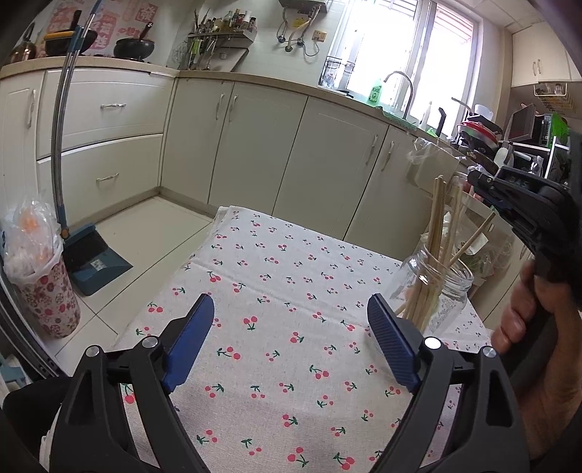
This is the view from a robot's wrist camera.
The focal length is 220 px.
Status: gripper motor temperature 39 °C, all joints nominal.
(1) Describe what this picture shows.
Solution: A black gripper with two fingers reaches over a table covered in a white cloth with small red prints, where a clear jar holds wooden sticks or utensils, with a hand at the right and kitchen cabinets and a bright window behind.
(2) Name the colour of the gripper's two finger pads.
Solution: The gripper's finger pads are dark blue.
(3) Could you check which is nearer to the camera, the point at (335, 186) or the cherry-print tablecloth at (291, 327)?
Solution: cherry-print tablecloth at (291, 327)
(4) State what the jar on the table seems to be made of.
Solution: The jar appears to be made of clear glass or clear plastic.
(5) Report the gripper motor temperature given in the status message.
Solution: 39 °C
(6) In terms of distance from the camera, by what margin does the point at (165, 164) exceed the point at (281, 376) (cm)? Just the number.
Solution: 97.1
